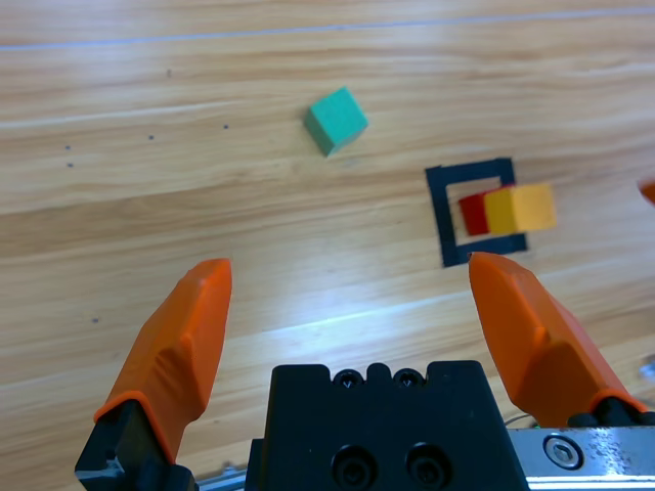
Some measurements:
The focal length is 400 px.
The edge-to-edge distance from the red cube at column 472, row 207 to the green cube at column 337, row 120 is 12.4 cm.
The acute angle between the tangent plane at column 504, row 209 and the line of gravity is 3°.
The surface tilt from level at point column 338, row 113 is 1°.
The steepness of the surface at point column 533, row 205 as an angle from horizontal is 1°.
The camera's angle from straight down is 12°.
